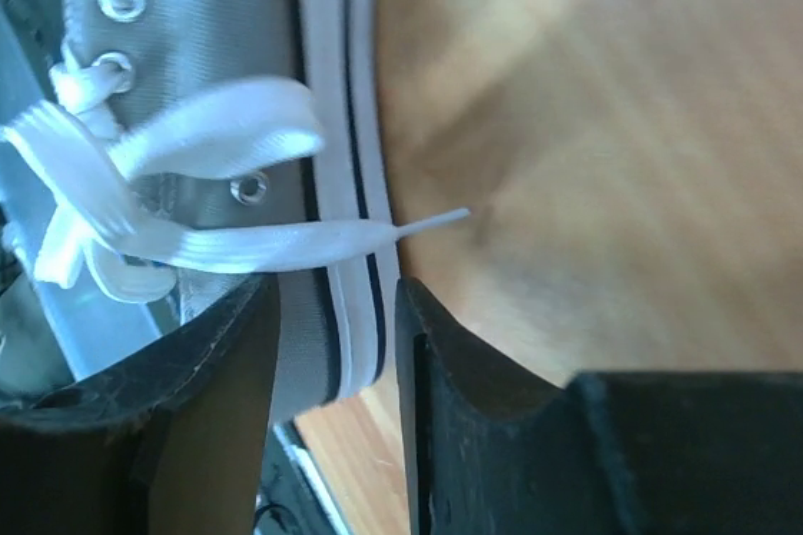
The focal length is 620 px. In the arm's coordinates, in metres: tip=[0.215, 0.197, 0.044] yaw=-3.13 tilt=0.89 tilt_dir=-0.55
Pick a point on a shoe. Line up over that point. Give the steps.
Shoe: pixel (206, 160)
Spot straight below the gripper: (353, 275)
Gap right in the picture ~ -0.018 m
Gap up in the picture ~ 0.033 m
Picture right, in the arm's axes = (cos(yaw), sin(yaw)) = (cos(-3.13), sin(-3.13)) = (-1.000, -0.012)
Picture up, in the arm's axes = (-sin(yaw), cos(yaw)) = (0.012, -1.000)
Move = gap right * picture right + gap up * picture up = -0.018 * (-1.000, -0.012) + 0.033 * (0.012, -1.000) = (0.018, -0.033) m
New position = tip + move = (0.215, 0.197) + (0.018, -0.033) = (0.233, 0.164) m
Distance to move = sqrt(0.018**2 + (-0.033)**2) = 0.038 m
Lined up before moving (within 0.02 m)? 0.038 >= 0.02, so no
